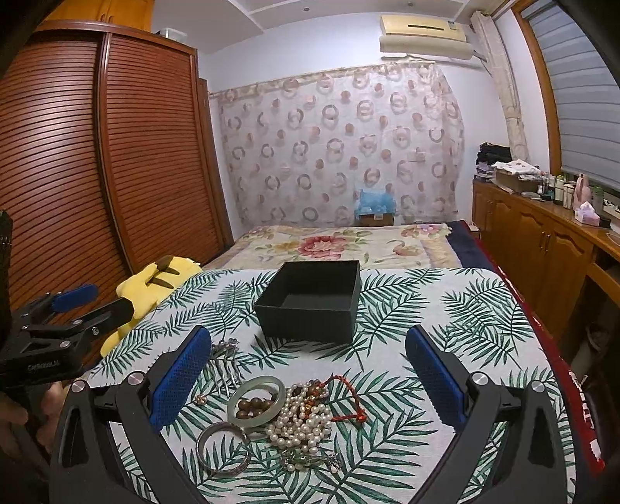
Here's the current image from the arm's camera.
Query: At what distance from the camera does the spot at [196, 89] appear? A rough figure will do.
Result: 107 centimeters
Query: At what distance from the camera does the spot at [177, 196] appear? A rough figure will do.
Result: 109 centimeters
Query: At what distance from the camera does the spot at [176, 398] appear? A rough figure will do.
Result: 7 centimeters
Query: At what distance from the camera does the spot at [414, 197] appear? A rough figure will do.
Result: 197 centimeters
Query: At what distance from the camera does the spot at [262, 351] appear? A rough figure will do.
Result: 30 centimeters
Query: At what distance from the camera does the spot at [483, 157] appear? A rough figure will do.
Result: 152 centimeters
